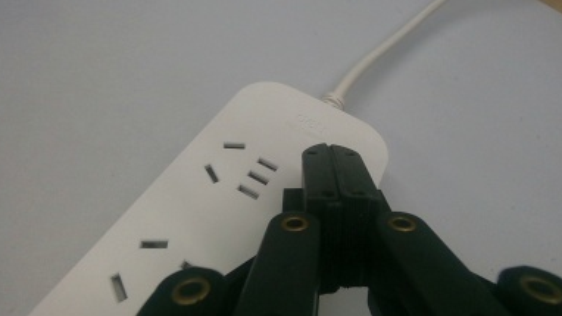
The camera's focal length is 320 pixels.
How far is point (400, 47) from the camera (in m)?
0.22
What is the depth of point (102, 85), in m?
0.17
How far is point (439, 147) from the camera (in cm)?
17.4
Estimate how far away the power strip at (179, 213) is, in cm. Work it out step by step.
Physical size ~ 11.3 cm
Edges: (55, 288), (347, 114)
Size in the image = sqrt((347 - 55)**2 + (288 - 114)**2) = 340 px
Depth = focal length * physical size / size in the image = 320 * 11.3 / 340 = 10.6 cm
